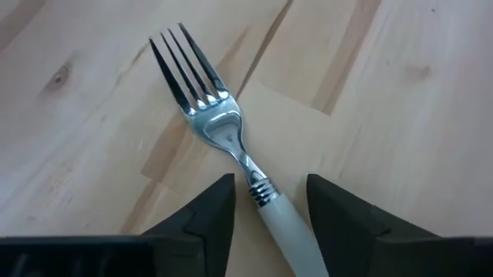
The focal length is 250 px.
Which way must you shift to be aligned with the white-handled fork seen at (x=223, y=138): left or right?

left

